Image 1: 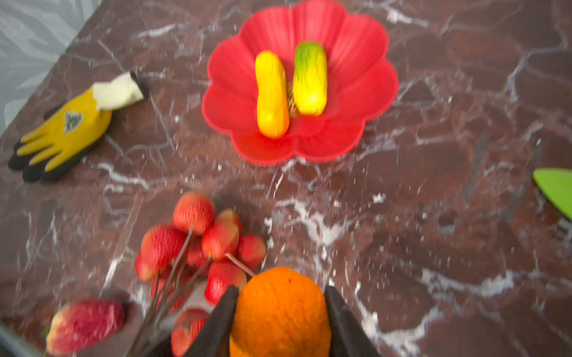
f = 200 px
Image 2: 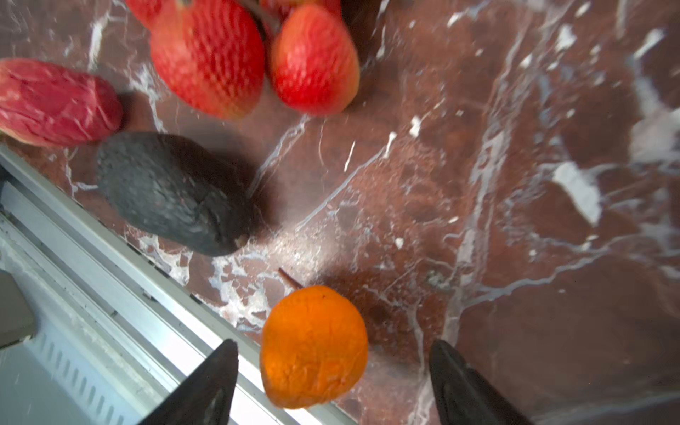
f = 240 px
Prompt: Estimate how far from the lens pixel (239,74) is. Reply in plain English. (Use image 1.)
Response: The depth of pixel (239,74) is 319mm.

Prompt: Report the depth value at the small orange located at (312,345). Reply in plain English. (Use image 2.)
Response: The estimated depth of the small orange located at (312,345) from the camera is 94mm.

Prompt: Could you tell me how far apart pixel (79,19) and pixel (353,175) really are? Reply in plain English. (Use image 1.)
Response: Pixel (79,19) and pixel (353,175) are 781mm apart.

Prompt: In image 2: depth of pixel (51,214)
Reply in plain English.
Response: The camera sees pixel (51,214) at a depth of 203mm.

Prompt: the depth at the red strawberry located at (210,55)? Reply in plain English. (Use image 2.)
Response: The estimated depth of the red strawberry located at (210,55) from the camera is 73mm.

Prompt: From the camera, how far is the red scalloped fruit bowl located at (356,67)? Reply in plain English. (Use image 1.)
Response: The red scalloped fruit bowl located at (356,67) sits 289mm from the camera.

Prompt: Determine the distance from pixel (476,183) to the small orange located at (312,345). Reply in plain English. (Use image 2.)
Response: The actual distance between pixel (476,183) and the small orange located at (312,345) is close to 101mm.

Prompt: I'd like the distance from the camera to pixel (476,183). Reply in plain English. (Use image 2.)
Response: From where the picture was taken, pixel (476,183) is about 114mm away.

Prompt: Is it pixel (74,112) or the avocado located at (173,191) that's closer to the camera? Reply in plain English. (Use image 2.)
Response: Out of pixel (74,112) and the avocado located at (173,191), closest to the camera is the avocado located at (173,191).

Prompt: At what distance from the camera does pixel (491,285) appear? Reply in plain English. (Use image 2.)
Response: Along the camera's viewing axis, pixel (491,285) is 114mm out.

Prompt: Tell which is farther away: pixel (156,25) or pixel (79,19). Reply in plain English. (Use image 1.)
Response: Given pixel (156,25) and pixel (79,19), the farther one from the lens is pixel (79,19).

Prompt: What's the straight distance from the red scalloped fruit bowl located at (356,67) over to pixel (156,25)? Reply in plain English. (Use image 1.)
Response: Measured in 3D, the distance from the red scalloped fruit bowl located at (356,67) to pixel (156,25) is 429mm.

